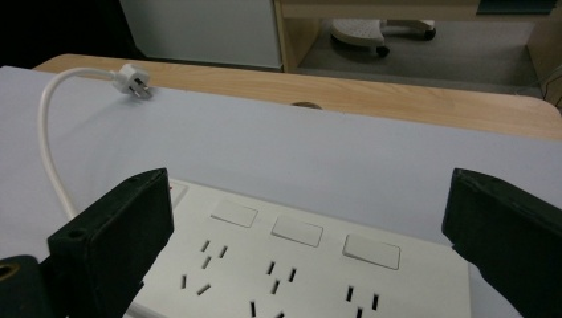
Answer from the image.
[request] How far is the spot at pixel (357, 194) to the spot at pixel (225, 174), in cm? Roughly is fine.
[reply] 11 cm
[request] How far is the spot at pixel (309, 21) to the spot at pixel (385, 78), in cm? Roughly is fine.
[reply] 56 cm
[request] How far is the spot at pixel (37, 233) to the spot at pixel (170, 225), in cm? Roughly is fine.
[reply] 22 cm
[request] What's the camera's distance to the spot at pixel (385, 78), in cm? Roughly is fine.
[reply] 149 cm
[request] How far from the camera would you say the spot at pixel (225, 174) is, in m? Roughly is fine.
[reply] 0.25 m
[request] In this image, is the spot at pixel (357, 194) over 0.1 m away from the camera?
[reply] yes
